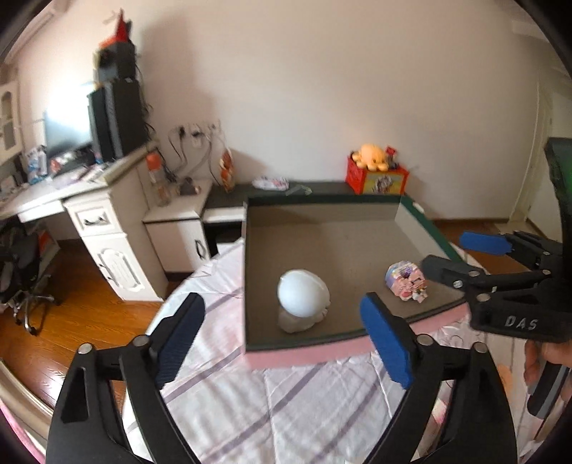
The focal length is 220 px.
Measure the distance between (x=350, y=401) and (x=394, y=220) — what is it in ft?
1.062

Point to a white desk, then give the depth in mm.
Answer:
[93,218], 651 mm

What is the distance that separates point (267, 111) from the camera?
1.006 m

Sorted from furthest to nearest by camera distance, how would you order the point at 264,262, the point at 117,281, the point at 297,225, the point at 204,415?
the point at 117,281
the point at 297,225
the point at 264,262
the point at 204,415

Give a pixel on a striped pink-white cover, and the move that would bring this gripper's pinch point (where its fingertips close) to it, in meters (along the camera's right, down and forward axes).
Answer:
(286, 400), offset (0.006, 0.111, 0.023)

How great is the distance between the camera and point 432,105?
1.002 m

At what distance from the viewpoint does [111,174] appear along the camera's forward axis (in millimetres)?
615

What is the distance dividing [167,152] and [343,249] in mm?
1124

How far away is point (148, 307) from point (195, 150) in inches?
34.76

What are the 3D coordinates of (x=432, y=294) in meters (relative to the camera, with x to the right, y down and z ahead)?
(0.202, 0.080, 0.234)

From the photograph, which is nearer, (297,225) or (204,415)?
(204,415)

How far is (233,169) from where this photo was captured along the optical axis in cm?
117.7

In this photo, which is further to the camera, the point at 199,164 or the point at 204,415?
the point at 199,164

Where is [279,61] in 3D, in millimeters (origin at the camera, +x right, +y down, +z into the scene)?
(-4, -859, 848)

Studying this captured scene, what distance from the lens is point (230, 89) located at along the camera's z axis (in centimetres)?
90.8

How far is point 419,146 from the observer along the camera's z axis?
3.861 ft

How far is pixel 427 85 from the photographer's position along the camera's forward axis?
921 millimetres

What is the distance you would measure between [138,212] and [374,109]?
1.337 metres

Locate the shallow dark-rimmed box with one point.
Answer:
(250, 278)

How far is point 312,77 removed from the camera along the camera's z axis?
910 mm
